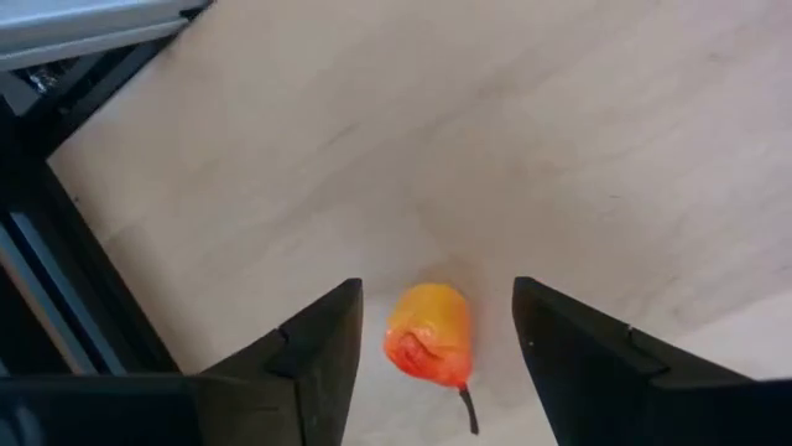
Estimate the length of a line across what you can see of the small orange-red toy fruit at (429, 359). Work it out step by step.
True size ≈ 2.7 cm
Endpoints: (391, 361), (473, 357)
Size in pixels = sqrt((473 - 391)^2 + (361 - 357)^2) = 82 px
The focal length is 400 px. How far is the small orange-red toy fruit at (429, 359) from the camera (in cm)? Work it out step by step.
Distance from the camera = focal length * true size / size in pixels = 400 * 2.7 / 82 = 13.2 cm
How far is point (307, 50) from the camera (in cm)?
14.3
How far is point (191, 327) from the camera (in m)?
0.17
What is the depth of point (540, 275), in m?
0.14
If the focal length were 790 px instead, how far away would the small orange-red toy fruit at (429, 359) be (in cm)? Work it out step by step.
Distance from the camera = focal length * true size / size in pixels = 790 * 2.7 / 82 = 26.0 cm
